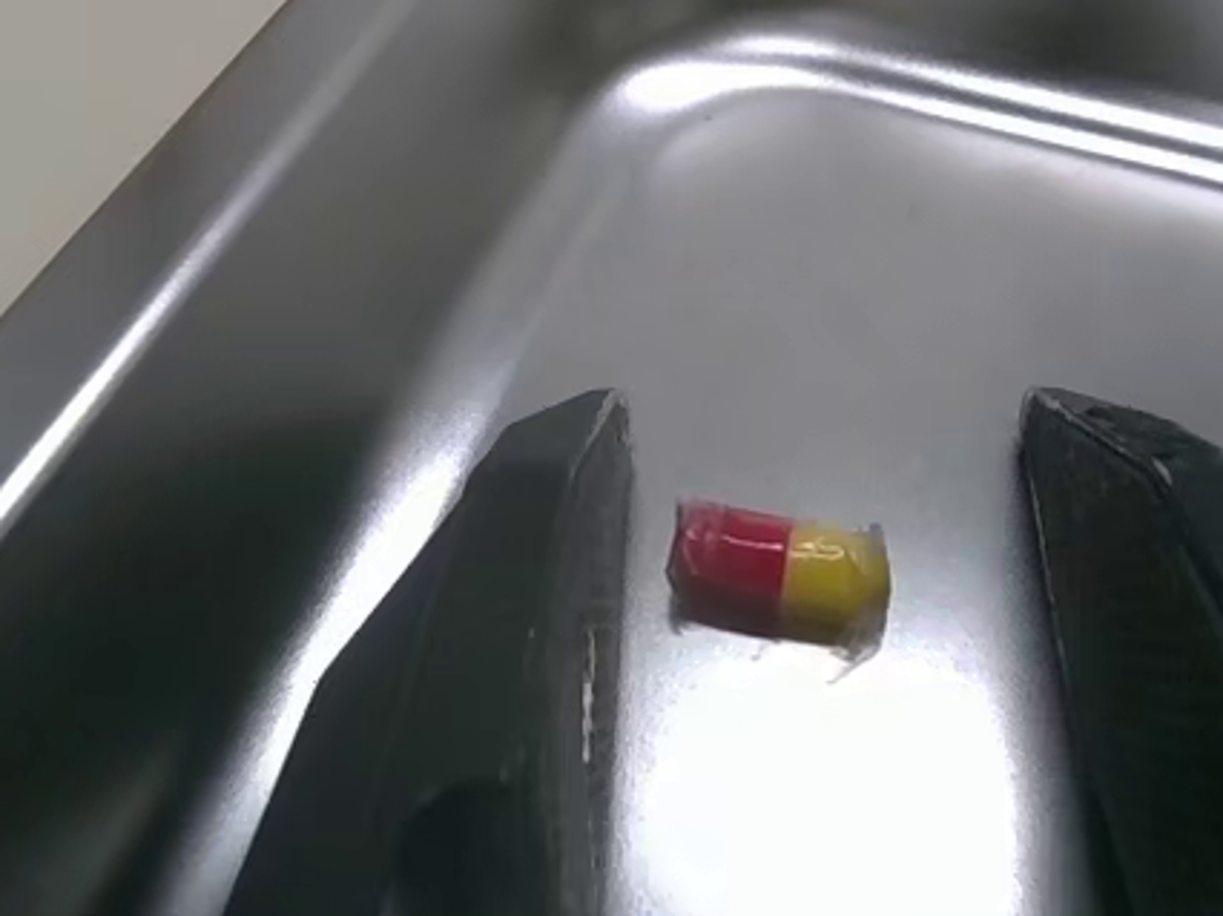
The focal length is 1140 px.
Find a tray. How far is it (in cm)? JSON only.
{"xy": [808, 113], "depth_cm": 12.9}
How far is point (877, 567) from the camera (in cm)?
9.2
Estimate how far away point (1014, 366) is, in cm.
10.9
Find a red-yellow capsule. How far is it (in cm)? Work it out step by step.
Pixel: (750, 572)
Edge pixels: (669, 558), (888, 590)
Size in the image = √((888 - 669)² + (590 - 558)²) = 221 px
Actual size ≈ 1.8 cm
Distance = focal length × actual size / size in the image = 1140 × 1.8 / 221 = 9.3 cm
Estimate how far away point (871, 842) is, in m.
0.085
